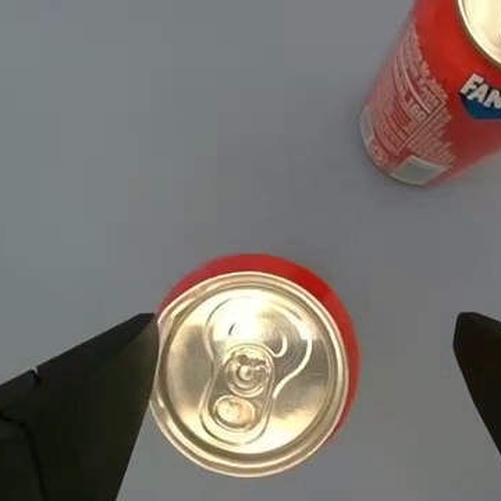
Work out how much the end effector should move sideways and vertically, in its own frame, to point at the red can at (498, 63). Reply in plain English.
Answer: Move the gripper 60 mm to the right and 64 mm up.
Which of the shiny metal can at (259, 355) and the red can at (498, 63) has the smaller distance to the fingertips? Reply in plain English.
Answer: That would be the shiny metal can.
